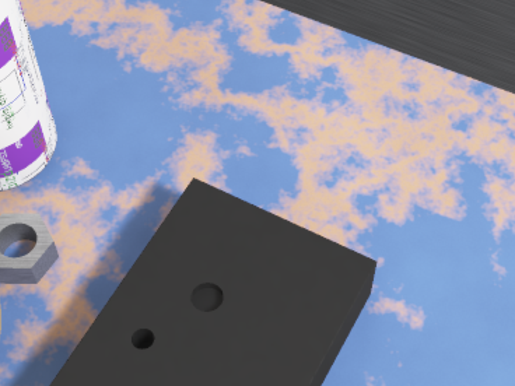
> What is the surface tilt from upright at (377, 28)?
0 degrees
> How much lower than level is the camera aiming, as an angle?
57 degrees
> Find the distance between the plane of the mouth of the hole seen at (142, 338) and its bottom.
1.3 cm
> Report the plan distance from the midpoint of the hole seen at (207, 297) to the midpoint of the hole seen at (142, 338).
2.9 cm
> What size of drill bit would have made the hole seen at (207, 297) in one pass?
1.2 cm
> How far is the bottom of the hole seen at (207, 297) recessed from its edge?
0.4 cm
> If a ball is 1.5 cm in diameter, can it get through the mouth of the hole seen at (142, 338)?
no
